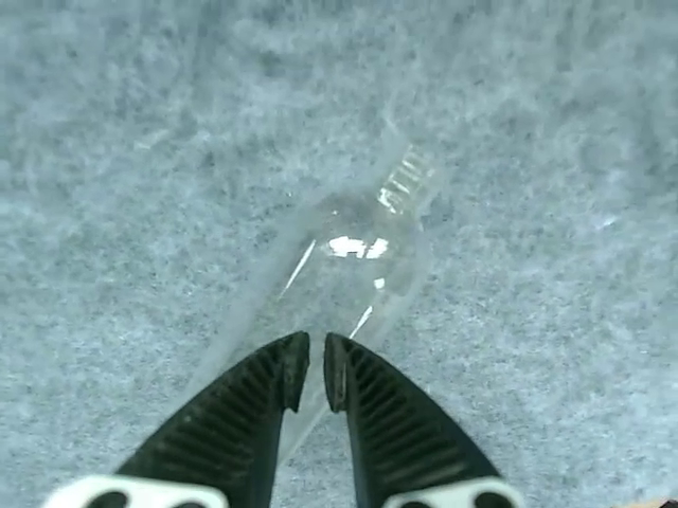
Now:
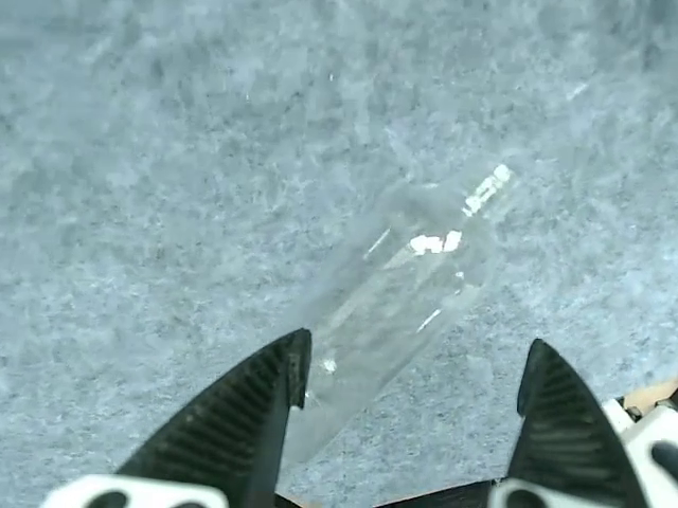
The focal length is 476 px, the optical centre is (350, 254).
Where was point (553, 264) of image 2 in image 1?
[558, 382]
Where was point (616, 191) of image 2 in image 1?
[631, 321]
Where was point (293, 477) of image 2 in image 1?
out of view
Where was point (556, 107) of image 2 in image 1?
[583, 243]
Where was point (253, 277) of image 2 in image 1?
hidden
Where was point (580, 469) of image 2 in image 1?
on the gripper
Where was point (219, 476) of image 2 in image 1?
on the gripper
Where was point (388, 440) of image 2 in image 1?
out of view
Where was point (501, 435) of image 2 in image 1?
out of view
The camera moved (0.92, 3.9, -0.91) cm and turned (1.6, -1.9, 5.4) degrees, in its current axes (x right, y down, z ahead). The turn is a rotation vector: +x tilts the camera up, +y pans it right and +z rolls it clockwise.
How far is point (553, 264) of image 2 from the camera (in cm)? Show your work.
Same point in image 1: (558, 382)
Lens distortion: small
With the camera's turn undone = (558, 382) rotated by (-1.6, 1.9, -5.4) degrees = (591, 377)
Shift in y = 377 - 264 = 113 px
Pixels from centre = 377 - 254 = 123 px
Depth = (focal length * move down - pixels from centre * move ahead) / shift = (476 * 3.9 - 123 * (-0.91)) / 113 = (1856.4 - (-111.93)) / 113 = 1968.33 / 113 = 17.4 cm
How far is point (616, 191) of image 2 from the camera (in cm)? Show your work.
Same point in image 1: (631, 321)
Lens distortion: small
With the camera's turn undone = (631, 321) rotated by (-1.6, 1.9, -5.4) degrees = (660, 308)
Shift in y = 308 - 191 = 117 px
Pixels from centre = 308 - 254 = 54 px
Depth = (focal length * move down - pixels from centre * move ahead) / shift = (476 * 3.9 - 54 * (-0.91)) / 117 = (1856.4 - (-49.14)) / 117 = 1905.54 / 117 = 16.3 cm
